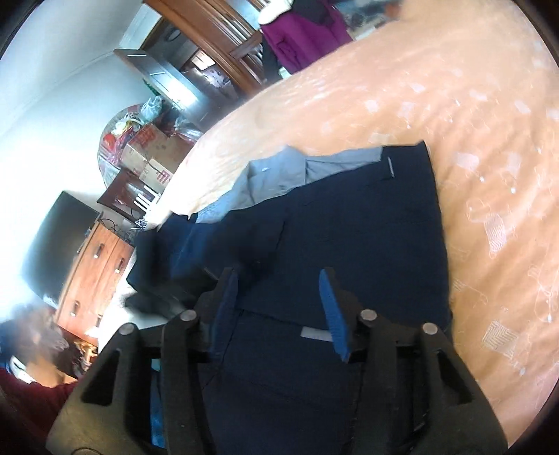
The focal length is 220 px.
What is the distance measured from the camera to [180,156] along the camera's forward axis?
5.928 feet

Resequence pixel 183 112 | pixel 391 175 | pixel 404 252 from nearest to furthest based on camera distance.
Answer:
pixel 404 252 < pixel 391 175 < pixel 183 112

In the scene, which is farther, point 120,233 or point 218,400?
point 120,233

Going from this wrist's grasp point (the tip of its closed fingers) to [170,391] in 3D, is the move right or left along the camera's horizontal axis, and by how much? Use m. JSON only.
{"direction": "left", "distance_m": 0.031}

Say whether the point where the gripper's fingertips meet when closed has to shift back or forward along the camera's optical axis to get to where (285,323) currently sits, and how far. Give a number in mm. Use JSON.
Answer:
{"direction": "forward", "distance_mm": 73}

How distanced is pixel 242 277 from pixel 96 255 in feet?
4.532

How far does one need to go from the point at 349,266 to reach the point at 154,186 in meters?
1.943

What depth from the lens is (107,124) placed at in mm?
1508

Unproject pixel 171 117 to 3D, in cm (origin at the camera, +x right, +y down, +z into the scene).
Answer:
(-111.7, -113.9, 191.8)

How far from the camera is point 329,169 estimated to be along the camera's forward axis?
0.303m

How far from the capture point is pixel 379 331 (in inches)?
2.58

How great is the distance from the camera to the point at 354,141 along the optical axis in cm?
30.2

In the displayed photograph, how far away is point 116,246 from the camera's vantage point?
3.860 ft

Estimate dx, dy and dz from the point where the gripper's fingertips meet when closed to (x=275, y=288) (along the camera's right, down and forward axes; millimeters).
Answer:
(-1, 36, 107)

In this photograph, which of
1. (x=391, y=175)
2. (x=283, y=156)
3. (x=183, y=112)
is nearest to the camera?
(x=391, y=175)

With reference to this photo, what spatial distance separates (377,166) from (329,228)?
0.101 meters

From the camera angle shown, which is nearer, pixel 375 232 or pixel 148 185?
pixel 375 232

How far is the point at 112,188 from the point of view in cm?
150.2

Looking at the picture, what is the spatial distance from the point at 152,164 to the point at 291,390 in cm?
190.2

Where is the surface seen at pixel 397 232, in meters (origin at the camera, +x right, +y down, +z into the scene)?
(0.113, 0.008, 0.178)

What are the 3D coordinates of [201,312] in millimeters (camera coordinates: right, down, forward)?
(-31, 37, 82)

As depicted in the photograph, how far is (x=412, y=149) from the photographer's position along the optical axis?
21.6 centimetres

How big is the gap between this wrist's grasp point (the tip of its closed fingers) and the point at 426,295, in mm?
117

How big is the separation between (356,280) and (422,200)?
0.102 meters

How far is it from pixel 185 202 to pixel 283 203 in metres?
0.434

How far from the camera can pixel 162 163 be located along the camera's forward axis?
5.381 feet

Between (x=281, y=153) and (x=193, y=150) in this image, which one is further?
(x=193, y=150)
